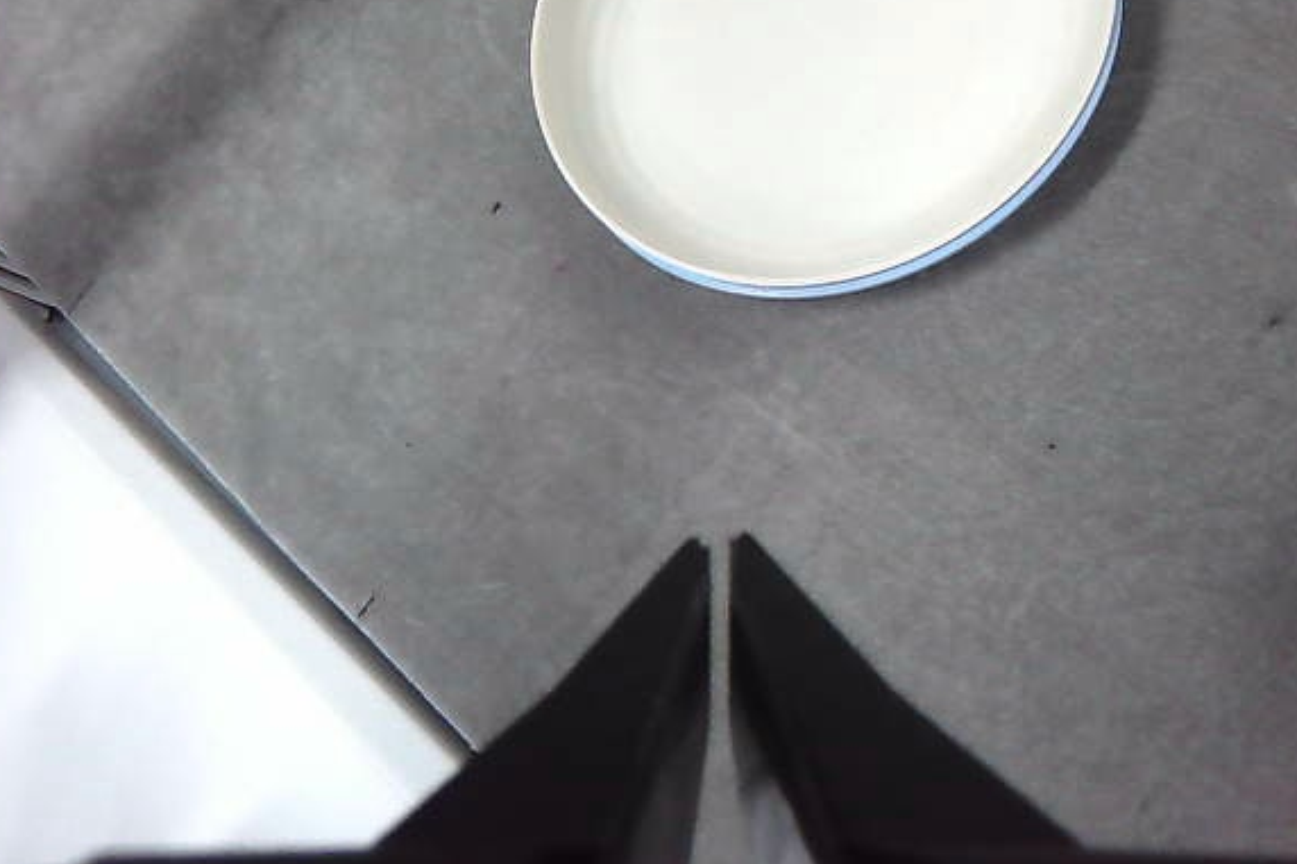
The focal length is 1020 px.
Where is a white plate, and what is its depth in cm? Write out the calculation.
Pixel: (826, 26)
Edges: (531, 41), (1116, 41)
Size in pixels = 1116 - 531 = 585 px
Real size ≈ 20.5 cm
Depth = focal length * real size / size in pixels = 1020 * 20.5 / 585 = 35.7 cm
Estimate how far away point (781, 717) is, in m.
0.083
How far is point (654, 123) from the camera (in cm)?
38.5
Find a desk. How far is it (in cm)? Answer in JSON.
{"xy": [1105, 531], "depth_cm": 29.8}
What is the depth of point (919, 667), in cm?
30.3
